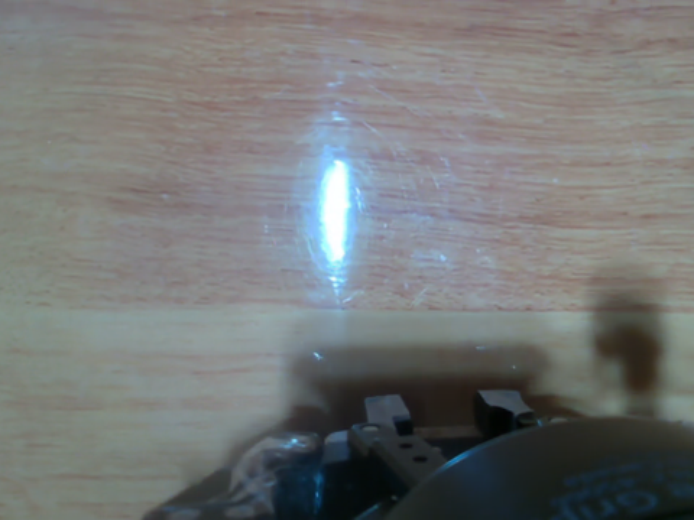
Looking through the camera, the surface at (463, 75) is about 249 millimeters away.
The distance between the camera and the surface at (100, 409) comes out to 242 millimeters.
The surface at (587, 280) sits 247 millimeters from the camera.
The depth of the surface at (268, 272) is 245 millimeters.
